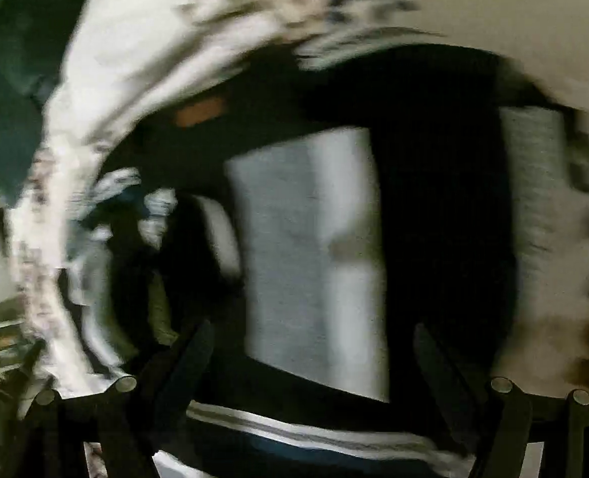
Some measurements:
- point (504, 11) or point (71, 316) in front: point (504, 11)
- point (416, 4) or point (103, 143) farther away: point (103, 143)
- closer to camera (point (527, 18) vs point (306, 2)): point (527, 18)
